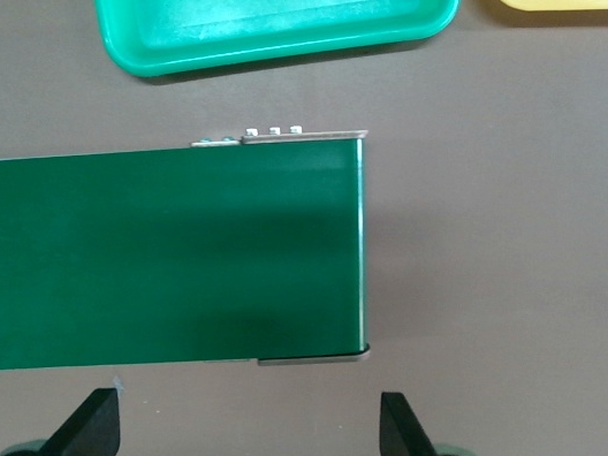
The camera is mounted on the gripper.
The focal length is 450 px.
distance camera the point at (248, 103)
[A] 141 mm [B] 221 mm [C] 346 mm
[C]
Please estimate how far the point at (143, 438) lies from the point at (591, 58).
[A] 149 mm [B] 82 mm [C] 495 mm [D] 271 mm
[C]
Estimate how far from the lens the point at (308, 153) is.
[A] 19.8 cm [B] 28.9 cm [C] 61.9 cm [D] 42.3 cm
[B]
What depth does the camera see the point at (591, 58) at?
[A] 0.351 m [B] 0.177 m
[A]
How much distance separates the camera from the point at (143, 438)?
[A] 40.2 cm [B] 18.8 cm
[A]
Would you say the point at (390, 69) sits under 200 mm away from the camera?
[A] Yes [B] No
[B]
